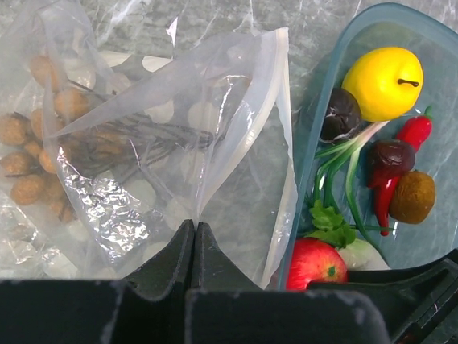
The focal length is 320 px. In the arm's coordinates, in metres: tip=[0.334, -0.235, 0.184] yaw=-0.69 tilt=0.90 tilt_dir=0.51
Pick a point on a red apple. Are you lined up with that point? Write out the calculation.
Red apple: at (316, 262)
Where the gripper would land if lowered straight down: (133, 199)
Gap right in the picture ≈ 0.163 m
Gap up in the picture ≈ -0.060 m
Picture right, in the arm's axes = (cos(yaw), sin(yaw)) = (cos(-0.69), sin(-0.69)) = (0.771, -0.637)
Picture up, in the arm's axes = (-sin(yaw), cos(yaw)) = (0.637, 0.771)
Move = gap right × picture right + gap up × picture up = 0.163 × (0.771, -0.637) + (-0.060) × (0.637, 0.771) = (0.087, -0.150) m
Goal = tip + move = (0.334, -0.235) + (0.087, -0.150) = (0.421, -0.385) m
Length of the move = √(0.087² + (-0.150)²) = 0.173 m
Lined up (within 0.02 m)? 0.173 ≥ 0.02, so no
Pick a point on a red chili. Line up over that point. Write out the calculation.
Red chili: at (416, 130)
Where the gripper would land if lowered straight down: (133, 199)
Gap right in the picture ≈ 0.348 m
Gap up in the picture ≈ 0.083 m
Picture right, in the arm's axes = (cos(yaw), sin(yaw)) = (cos(-0.69), sin(-0.69)) = (0.771, -0.637)
Picture up, in the arm's axes = (-sin(yaw), cos(yaw)) = (0.637, 0.771)
Move = gap right × picture right + gap up × picture up = 0.348 × (0.771, -0.637) + 0.083 × (0.637, 0.771) = (0.321, -0.158) m
Goal = tip + move = (0.334, -0.235) + (0.321, -0.158) = (0.655, -0.393) m
Length of the move = √(0.321² + (-0.158)²) = 0.358 m
Lined up already (within 0.02 m)? 0.358 ≥ 0.02, so no
